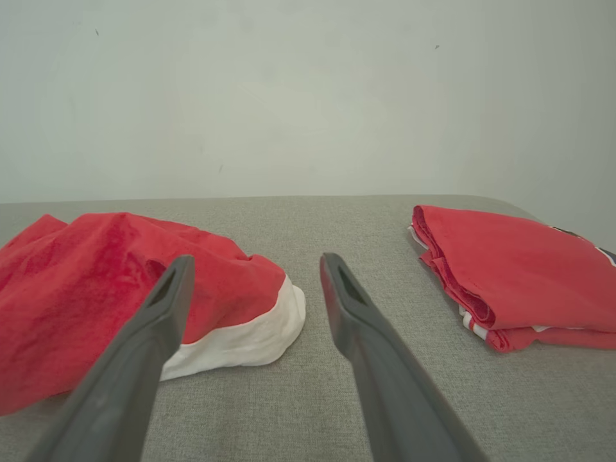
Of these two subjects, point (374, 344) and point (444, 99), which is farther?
point (444, 99)

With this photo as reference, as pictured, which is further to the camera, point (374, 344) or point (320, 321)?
point (320, 321)

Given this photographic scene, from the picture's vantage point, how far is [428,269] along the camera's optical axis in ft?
1.045

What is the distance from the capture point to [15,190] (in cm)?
61.6

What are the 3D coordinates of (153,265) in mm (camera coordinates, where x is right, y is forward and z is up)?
(-85, 164, -19)

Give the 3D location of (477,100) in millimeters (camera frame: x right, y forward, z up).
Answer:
(298, 609, 231)

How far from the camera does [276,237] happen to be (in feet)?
1.174

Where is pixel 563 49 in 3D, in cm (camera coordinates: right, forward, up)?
(42.8, 58.2, 30.5)

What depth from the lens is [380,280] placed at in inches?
11.72

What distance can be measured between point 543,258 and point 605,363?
0.090 metres

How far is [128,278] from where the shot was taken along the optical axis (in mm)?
166

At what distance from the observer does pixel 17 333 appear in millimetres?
137

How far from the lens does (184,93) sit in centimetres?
56.6

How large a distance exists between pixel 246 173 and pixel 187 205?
21.9 cm

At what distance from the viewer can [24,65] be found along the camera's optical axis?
0.522m

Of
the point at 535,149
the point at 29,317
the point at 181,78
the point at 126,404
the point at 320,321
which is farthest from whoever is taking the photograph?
the point at 535,149

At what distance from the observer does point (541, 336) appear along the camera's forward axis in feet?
0.777

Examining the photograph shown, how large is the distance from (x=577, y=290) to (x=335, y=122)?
45.2 cm

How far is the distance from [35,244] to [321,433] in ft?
0.651

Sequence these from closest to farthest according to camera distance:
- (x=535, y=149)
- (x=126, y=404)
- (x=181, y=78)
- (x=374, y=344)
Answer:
(x=126, y=404)
(x=374, y=344)
(x=181, y=78)
(x=535, y=149)

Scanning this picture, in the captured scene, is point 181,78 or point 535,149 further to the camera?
point 535,149

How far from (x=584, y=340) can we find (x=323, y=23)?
1.785 feet

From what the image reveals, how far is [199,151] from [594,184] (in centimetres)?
79.6
